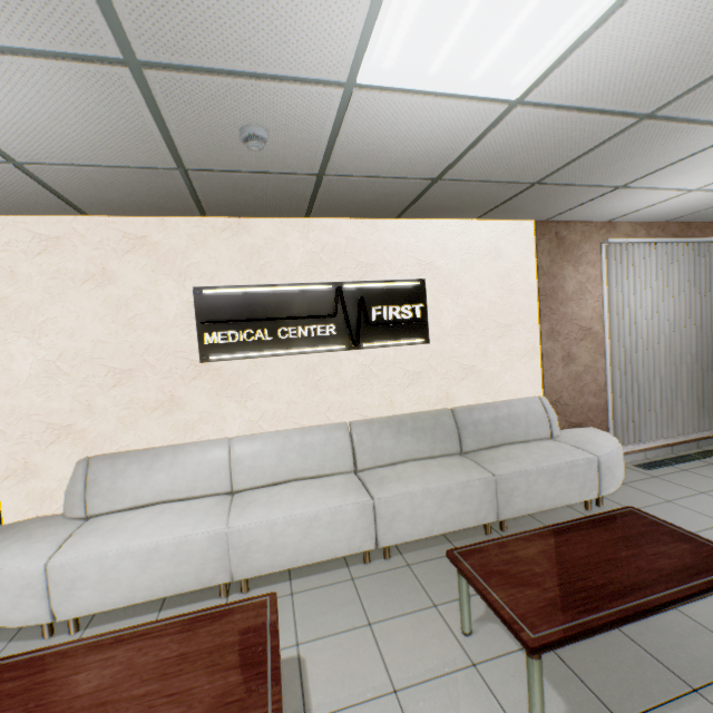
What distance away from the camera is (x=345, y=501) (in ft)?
10.1

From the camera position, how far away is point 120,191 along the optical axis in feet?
9.22

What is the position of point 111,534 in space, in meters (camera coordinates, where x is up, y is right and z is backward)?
(-1.37, -1.89, -2.76)

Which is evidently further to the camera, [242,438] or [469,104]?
[242,438]

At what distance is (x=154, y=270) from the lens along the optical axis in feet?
11.3

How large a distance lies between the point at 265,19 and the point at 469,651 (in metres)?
3.45

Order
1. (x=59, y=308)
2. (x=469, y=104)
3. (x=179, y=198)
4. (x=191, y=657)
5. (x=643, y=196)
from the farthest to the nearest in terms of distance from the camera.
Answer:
(x=643, y=196)
(x=59, y=308)
(x=179, y=198)
(x=469, y=104)
(x=191, y=657)

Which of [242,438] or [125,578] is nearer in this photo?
[125,578]

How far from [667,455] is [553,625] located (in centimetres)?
485

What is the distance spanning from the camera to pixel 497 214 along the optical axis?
4098 millimetres

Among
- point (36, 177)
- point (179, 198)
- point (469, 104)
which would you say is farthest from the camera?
point (179, 198)

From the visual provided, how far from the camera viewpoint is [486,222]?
4.31 meters

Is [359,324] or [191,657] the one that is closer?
[191,657]

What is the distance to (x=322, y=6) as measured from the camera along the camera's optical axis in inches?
54.7

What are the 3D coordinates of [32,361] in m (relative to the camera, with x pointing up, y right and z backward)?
(-0.05, -2.92, -3.21)

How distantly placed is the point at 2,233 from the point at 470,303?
465cm

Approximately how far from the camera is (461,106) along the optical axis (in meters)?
2.08

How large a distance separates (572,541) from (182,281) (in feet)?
12.7

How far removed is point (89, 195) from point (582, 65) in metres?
3.44

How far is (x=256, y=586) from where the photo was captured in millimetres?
2967

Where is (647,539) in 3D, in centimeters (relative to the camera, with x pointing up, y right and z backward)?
(-120, 191, -233)

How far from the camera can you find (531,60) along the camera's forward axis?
1761 millimetres

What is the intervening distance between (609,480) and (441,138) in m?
3.74
